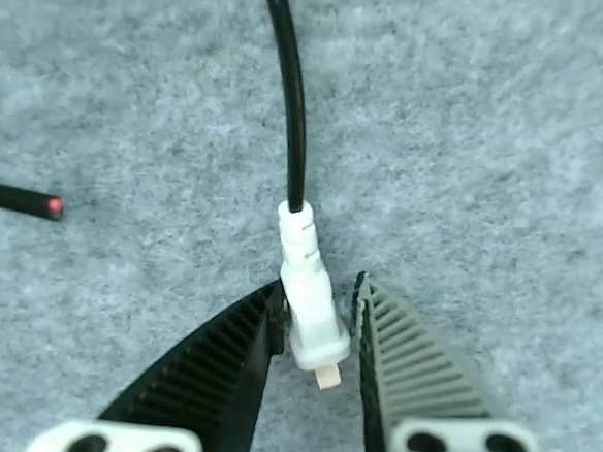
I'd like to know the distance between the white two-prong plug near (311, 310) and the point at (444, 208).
4.1 cm

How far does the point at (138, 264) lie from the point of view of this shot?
12.0 cm

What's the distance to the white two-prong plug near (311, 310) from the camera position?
11.6 cm

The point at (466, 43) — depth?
9.4 cm

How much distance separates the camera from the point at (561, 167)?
11.0 cm

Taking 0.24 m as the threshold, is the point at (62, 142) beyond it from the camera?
No

